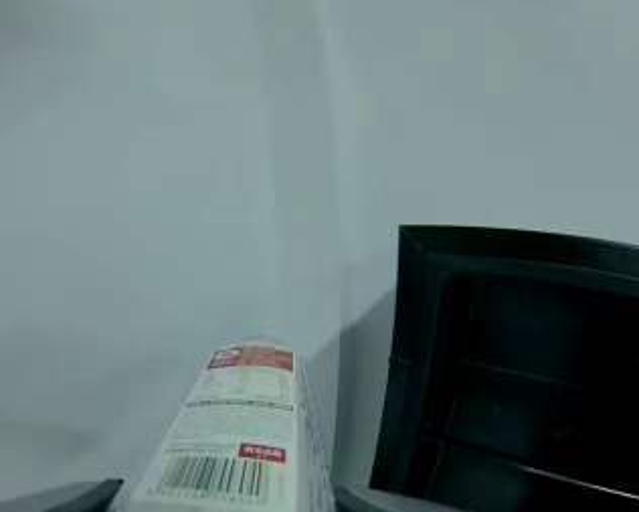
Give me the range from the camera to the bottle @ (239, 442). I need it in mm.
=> ~70 mm
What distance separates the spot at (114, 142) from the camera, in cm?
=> ~36.5 cm
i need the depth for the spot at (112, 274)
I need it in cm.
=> ~35.2 cm
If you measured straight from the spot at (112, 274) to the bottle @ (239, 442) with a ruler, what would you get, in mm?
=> ~382 mm
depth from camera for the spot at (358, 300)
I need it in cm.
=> ~65.8 cm
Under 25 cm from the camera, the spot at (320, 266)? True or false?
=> false
